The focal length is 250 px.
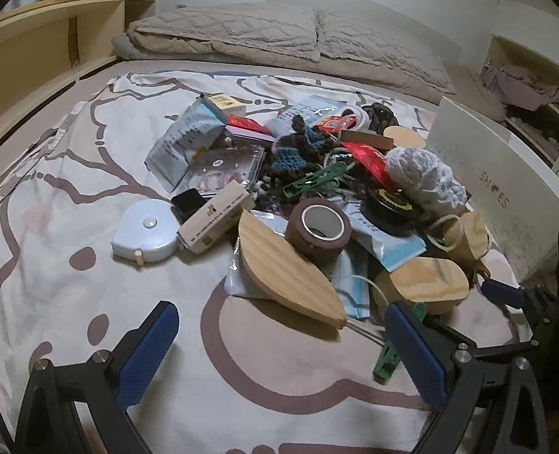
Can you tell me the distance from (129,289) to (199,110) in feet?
0.59

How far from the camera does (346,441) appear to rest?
9.4 cm

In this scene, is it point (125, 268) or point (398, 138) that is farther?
point (398, 138)

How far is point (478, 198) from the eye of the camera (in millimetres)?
246

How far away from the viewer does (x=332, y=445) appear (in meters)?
0.09

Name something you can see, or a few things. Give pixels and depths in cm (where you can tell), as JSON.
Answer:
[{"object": "patterned bedspread", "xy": [80, 183]}, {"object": "flat wooden oval lid", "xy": [286, 271], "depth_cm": 14.5}, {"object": "white tape measure", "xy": [147, 235]}, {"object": "pale carton", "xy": [217, 219], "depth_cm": 16.7}, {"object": "brown tape roll", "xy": [318, 231], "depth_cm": 15.4}]

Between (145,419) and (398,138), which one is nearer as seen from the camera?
(145,419)

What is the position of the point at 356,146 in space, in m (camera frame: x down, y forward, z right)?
(-0.071, 0.204, 0.068)

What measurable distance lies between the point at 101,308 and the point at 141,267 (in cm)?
4.3

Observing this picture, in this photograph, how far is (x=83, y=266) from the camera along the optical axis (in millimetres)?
139

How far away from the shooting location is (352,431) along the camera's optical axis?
0.10 meters

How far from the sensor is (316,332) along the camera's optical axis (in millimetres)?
143

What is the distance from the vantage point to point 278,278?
0.14 meters

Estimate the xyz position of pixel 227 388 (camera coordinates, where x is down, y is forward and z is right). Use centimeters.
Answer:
(8.7, 11.2, -2.8)

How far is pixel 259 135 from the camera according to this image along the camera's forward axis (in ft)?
0.74

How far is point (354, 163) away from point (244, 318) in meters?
0.15

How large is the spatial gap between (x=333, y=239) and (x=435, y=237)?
10.0 centimetres

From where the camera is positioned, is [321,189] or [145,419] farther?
[321,189]
